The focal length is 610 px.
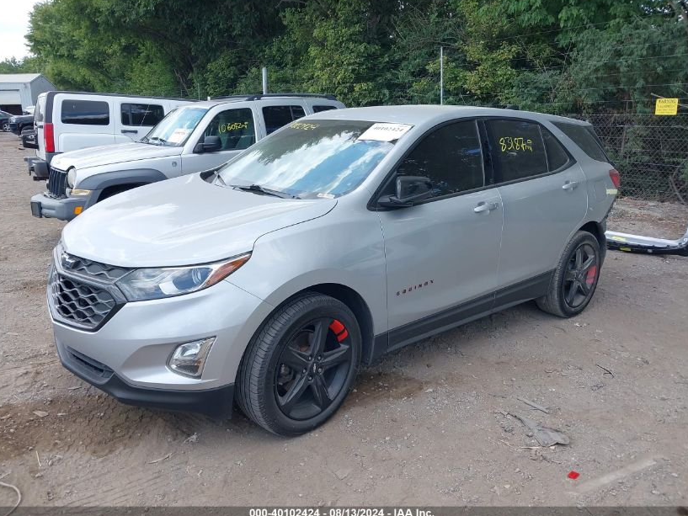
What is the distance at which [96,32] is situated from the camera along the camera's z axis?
25118mm

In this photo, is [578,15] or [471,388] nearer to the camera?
[471,388]

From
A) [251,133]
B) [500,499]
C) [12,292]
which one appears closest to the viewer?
[500,499]

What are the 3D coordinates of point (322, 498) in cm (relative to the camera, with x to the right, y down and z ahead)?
(-11, 118, 298)

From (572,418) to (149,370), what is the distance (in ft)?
8.23

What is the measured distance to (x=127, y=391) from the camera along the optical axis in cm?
309

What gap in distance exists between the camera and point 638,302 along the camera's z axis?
5819 millimetres

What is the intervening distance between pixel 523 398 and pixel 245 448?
1820 mm

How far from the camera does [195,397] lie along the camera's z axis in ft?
10.1

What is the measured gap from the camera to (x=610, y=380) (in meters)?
4.24

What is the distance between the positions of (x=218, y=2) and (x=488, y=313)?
21504 mm

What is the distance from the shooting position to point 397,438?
3495mm

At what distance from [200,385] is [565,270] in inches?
133

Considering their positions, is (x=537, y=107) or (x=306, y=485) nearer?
(x=306, y=485)

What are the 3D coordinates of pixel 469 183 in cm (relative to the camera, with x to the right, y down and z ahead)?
(89, -53, 431)

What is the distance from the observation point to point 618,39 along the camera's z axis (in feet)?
32.8

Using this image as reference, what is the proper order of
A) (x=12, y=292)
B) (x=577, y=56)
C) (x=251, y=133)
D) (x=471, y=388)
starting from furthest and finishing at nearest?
(x=577, y=56) → (x=251, y=133) → (x=12, y=292) → (x=471, y=388)

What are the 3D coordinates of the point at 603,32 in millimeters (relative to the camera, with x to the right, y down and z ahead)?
(4475, -3894, 10427)

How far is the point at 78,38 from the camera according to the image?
1062 inches

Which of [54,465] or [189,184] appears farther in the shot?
[189,184]

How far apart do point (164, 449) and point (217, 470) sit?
1.27 feet

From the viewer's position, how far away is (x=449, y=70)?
12605 mm

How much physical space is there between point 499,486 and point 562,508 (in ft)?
1.03
